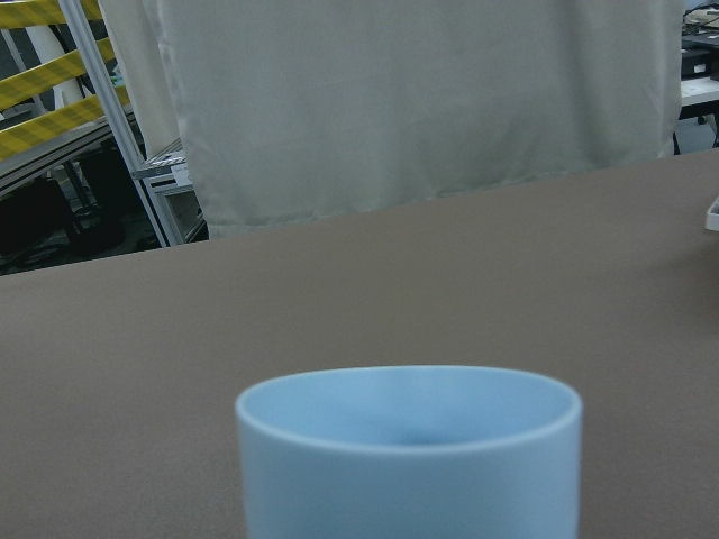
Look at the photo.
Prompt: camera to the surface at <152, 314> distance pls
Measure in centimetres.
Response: 48.5 cm.

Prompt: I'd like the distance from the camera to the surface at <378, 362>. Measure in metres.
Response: 0.355 m.

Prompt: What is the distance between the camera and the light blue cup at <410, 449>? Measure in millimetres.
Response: 131 mm.

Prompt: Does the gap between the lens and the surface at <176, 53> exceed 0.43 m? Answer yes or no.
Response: Yes.

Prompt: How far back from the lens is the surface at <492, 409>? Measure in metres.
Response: 0.225 m.

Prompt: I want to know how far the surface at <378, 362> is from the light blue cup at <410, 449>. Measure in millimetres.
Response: 224 mm.

